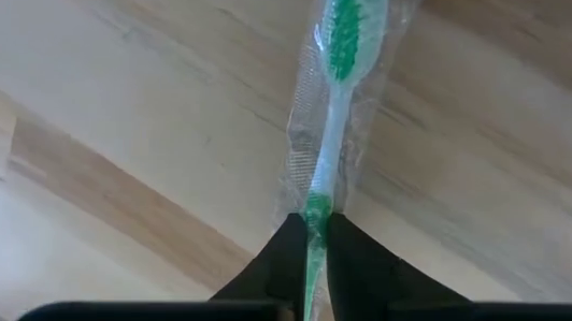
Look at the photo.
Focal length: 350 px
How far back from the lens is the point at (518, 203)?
9.4 centimeters

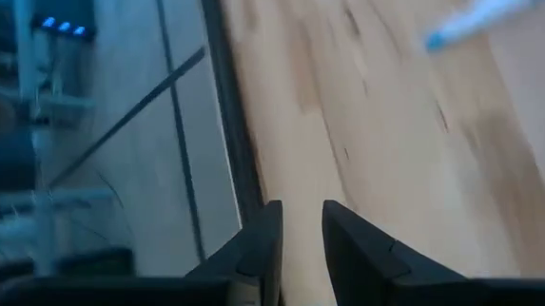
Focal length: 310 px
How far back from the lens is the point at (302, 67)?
29.8 centimeters

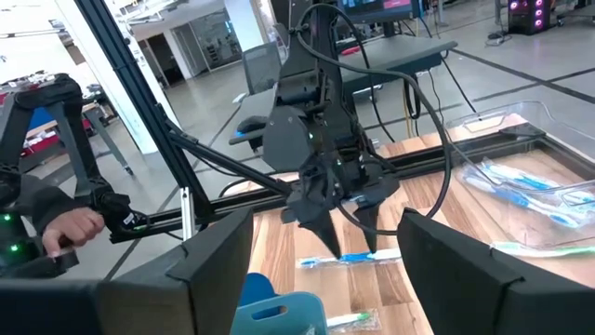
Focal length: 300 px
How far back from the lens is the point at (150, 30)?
487.1 centimeters

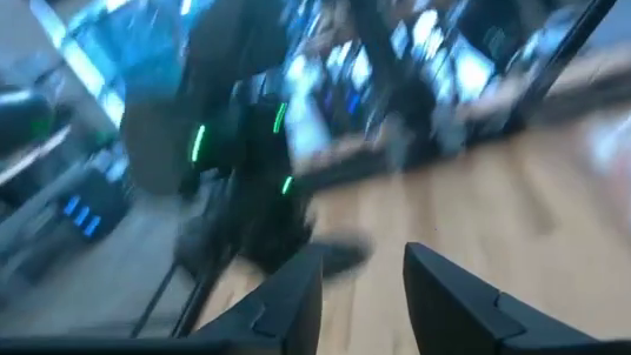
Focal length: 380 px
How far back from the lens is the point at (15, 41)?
353.5 centimeters

